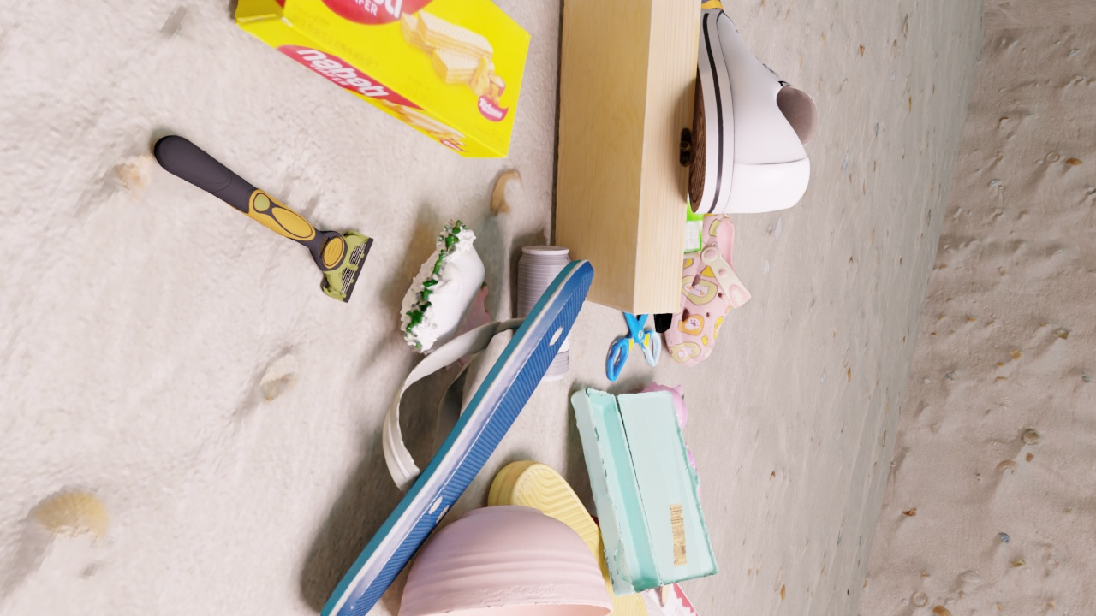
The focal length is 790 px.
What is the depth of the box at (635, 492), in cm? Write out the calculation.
Edges: (623, 393), (667, 585)
Actual span parallel to the image plane ≈ 18.7 cm
Span in pixels = √((667 - 623)² + (585 - 393)²) = 197 px
Distance from the camera = focal length × actual span / span in pixels = 790 × 18.7 / 197 = 75.0 cm
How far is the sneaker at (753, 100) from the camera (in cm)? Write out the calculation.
Edges: (716, 0), (700, 213)
Actual span parallel to the image plane ≈ 16.8 cm
Span in pixels = √((716 - 700)² + (213 - 0)²) = 214 px
Distance from the camera = focal length × actual span / span in pixels = 790 × 16.8 / 214 = 62.0 cm
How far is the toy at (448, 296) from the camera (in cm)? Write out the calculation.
Edges: (472, 231), (411, 346)
Actual span parallel to the image plane ≈ 9.2 cm
Span in pixels = √((472 - 411)² + (346 - 231)²) = 130 px
Distance from the camera = focal length × actual span / span in pixels = 790 × 9.2 / 130 = 55.9 cm
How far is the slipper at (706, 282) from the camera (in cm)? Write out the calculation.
Edges: (730, 217), (691, 366)
Actual span parallel to the image plane ≈ 17.7 cm
Span in pixels = √((730 - 691)² + (366 - 217)²) = 154 px
Distance from the camera = focal length × actual span / span in pixels = 790 × 17.7 / 154 = 90.8 cm
